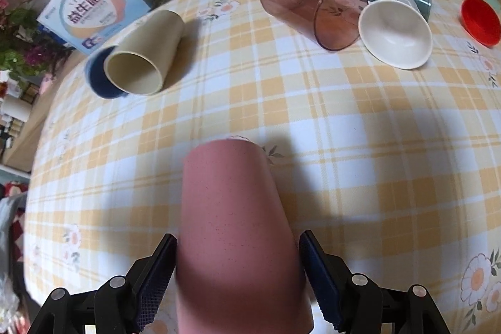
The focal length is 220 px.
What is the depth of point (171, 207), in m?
0.19
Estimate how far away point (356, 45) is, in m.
0.16
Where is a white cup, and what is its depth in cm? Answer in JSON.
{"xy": [396, 34], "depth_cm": 12.2}
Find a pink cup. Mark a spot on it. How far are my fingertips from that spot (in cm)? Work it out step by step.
Where the fingertips would meet: at (237, 245), depth ~ 12.9 cm
Pink cup: at (242, 300), depth ~ 7.8 cm
Ahead = object depth - fingertip depth = 7.8 - 12.9 = -5.1 cm
Right of the fingertips ~ 0.2 cm
Down from the fingertips ~ 0.9 cm
Straight-line distance = sqrt(ahead**2 + right**2 + down**2) = sqrt((-5.1)**2 + 0.2**2 + 0.9**2) = 5.2 cm
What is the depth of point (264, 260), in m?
0.09
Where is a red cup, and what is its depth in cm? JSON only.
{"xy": [318, 3], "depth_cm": 12.0}
